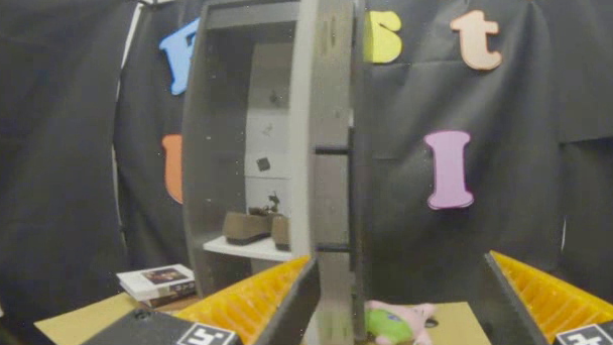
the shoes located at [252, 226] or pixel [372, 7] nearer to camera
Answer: The shoes located at [252, 226] and pixel [372, 7] differ in depth, and the closer of them is the shoes located at [252, 226].
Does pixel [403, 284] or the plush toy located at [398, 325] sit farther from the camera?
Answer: Between pixel [403, 284] and the plush toy located at [398, 325], the one lying at greater depth is pixel [403, 284].
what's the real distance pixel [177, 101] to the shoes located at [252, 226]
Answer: Pixel [177, 101] and the shoes located at [252, 226] sit about 78.1 centimetres from each other.
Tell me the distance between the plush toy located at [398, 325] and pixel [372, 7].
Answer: The 3D distance between the plush toy located at [398, 325] and pixel [372, 7] comes to 125.7 centimetres.
